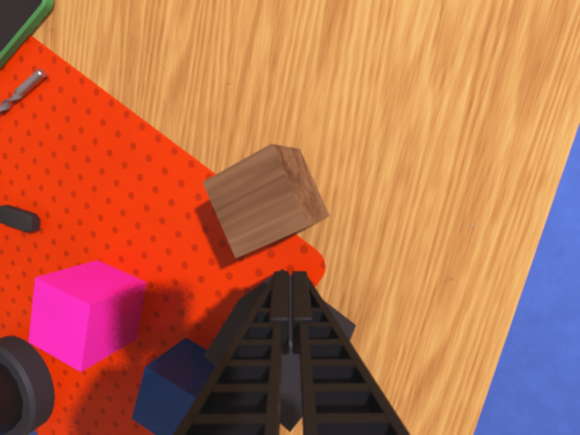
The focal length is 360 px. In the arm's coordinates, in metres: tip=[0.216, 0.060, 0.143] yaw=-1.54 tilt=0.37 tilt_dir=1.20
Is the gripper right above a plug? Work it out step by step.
Plug: pixel (19, 218)
Spot straight below the gripper: (334, 247)
Error right in the image ~ -0.261 m
Error up in the image ~ 0.009 m
Image right, in the arm's axes = (cos(yaw), sin(yaw)) = (cos(-1.54), sin(-1.54)) = (0.031, -1.000)
Image up, in the arm's axes = (-sin(yaw), cos(yaw)) = (1.000, 0.031)
Move = error right * image right + error up * image up = -0.261 * (0.031, -1.000) + 0.009 * (1.000, 0.031) = (0.001, 0.261) m
New position = tip + move = (0.216, 0.060) + (0.001, 0.261) = (0.217, 0.321) m
Distance to move = sqrt(0.001**2 + 0.261**2) = 0.261 m
Lined up (within 0.02 m)? 0.261 >= 0.02, so no
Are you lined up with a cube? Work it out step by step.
Cube: pixel (265, 198)
Spot straight below the gripper: (334, 247)
Error right in the image ~ -0.025 m
Error up in the image ~ 0.033 m
Image right, in the arm's axes = (cos(yaw), sin(yaw)) = (cos(-1.54), sin(-1.54)) = (0.031, -1.000)
Image up, in the arm's axes = (-sin(yaw), cos(yaw)) = (1.000, 0.031)
Move = error right * image right + error up * image up = -0.025 * (0.031, -1.000) + 0.033 * (1.000, 0.031) = (0.032, 0.026) m
New position = tip + move = (0.216, 0.060) + (0.032, 0.026) = (0.248, 0.086) m
Distance to move = sqrt(0.032**2 + 0.026**2) = 0.041 m
Lined up (within 0.02 m)? 0.041 >= 0.02, so no
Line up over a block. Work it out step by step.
Block: pixel (171, 387)
Spot straight below the gripper: (334, 247)
Error right in the image ~ -0.091 m
Error up in the image ~ -0.084 m
Image right, in the arm's axes = (cos(yaw), sin(yaw)) = (cos(-1.54), sin(-1.54)) = (0.031, -1.000)
Image up, in the arm's axes = (-sin(yaw), cos(yaw)) = (1.000, 0.031)
Move = error right * image right + error up * image up = -0.091 * (0.031, -1.000) + (-0.084) * (1.000, 0.031) = (-0.087, 0.088) m
New position = tip + move = (0.216, 0.060) + (-0.087, 0.088) = (0.129, 0.148) m
Distance to move = sqrt((-0.087)**2 + 0.088**2) = 0.124 m
Already lined up (within 0.02 m)? 0.124 >= 0.02, so no
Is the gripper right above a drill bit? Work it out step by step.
Drill bit: pixel (24, 89)
Spot straight below the gripper: (334, 247)
Error right in the image ~ -0.247 m
Error up in the image ~ 0.112 m
Image right, in the arm's axes = (cos(yaw), sin(yaw)) = (cos(-1.54), sin(-1.54)) = (0.031, -1.000)
Image up, in the arm's axes = (-sin(yaw), cos(yaw)) = (1.000, 0.031)
Move = error right * image right + error up * image up = -0.247 * (0.031, -1.000) + 0.112 * (1.000, 0.031) = (0.104, 0.250) m
New position = tip + move = (0.216, 0.060) + (0.104, 0.250) = (0.320, 0.310) m
Distance to move = sqrt(0.104**2 + 0.250**2) = 0.271 m
Lined up (within 0.02 m)? 0.271 >= 0.02, so no
